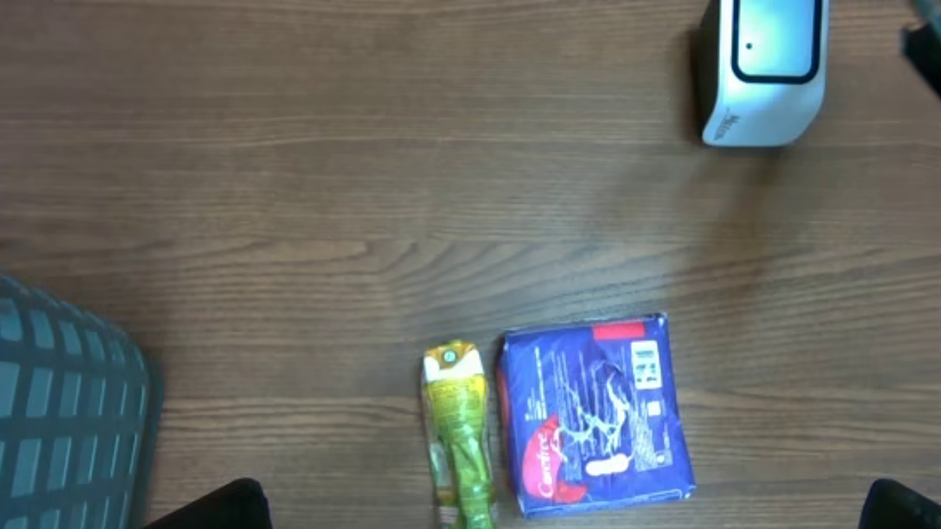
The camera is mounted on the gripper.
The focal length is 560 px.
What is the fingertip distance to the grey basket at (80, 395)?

343 millimeters

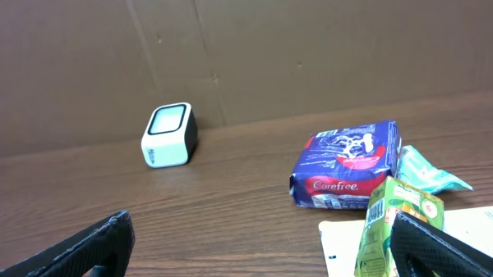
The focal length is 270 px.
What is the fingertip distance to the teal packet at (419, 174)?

312 millimeters

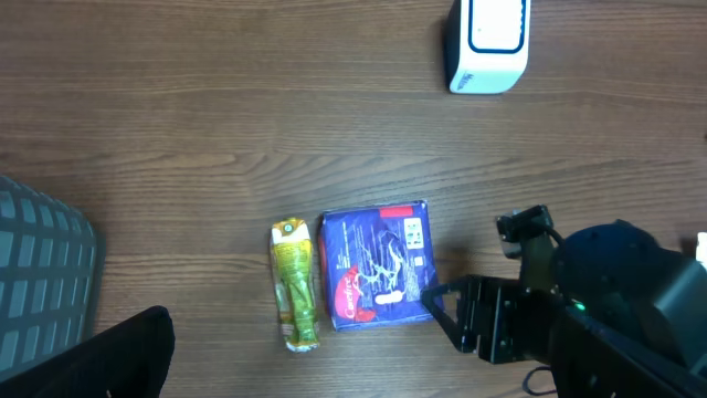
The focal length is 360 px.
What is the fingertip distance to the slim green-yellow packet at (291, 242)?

290 millimeters

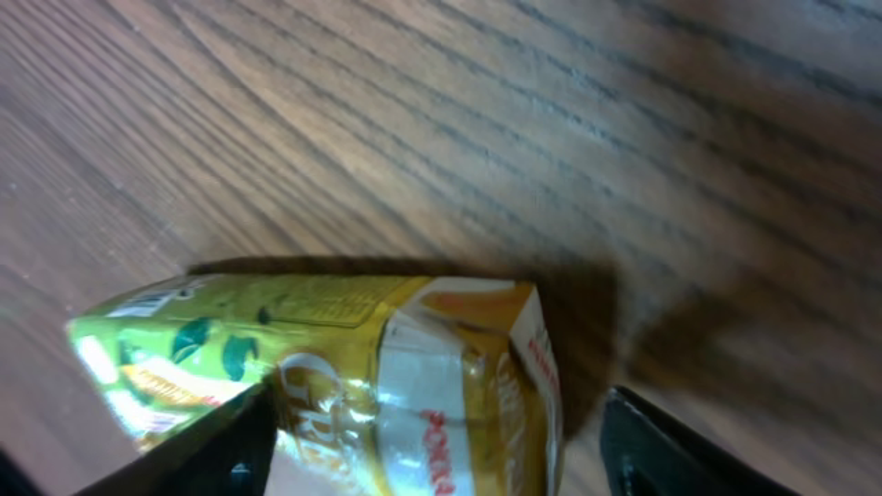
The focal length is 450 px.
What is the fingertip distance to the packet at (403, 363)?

21 millimeters

